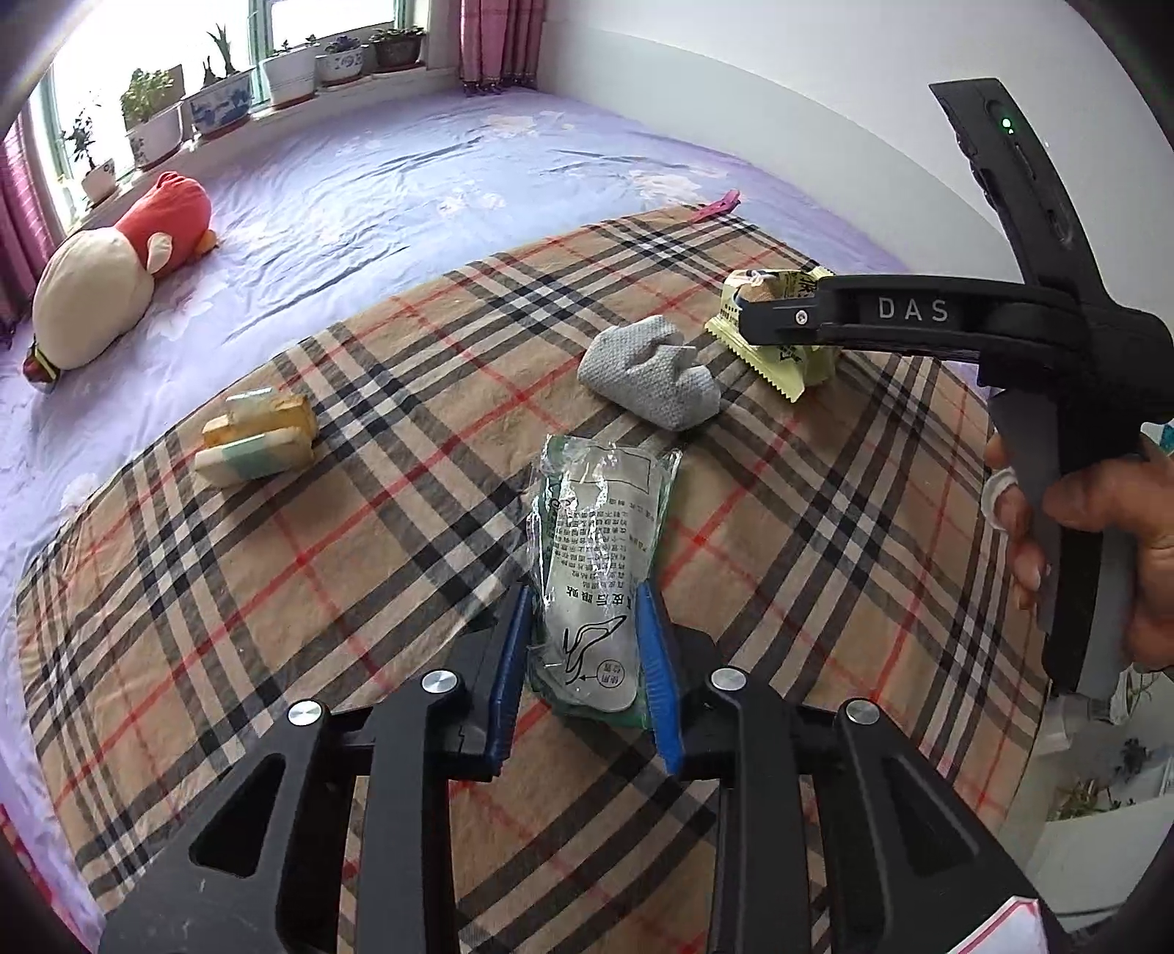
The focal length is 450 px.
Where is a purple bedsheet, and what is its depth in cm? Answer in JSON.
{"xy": [336, 216], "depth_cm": 68.5}
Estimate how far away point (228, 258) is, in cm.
60.2
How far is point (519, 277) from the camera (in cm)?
22.2
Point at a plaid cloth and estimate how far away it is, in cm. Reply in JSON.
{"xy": [829, 544], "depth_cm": 14.9}
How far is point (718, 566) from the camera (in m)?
0.14
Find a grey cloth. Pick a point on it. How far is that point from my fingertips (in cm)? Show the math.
Where the fingertips would meet: at (584, 600), depth: about 13.1 cm
Grey cloth: at (642, 365), depth: about 15.6 cm
Ahead = object depth - fingertip depth = 15.6 - 13.1 = 2.5 cm
Right of the fingertips: about 2.1 cm
Down from the fingertips: about -7.7 cm
Distance = sqrt(ahead^2 + right^2 + down^2) = sqrt(2.5^2 + 2.1^2 + (-7.7)^2) = 8.4 cm
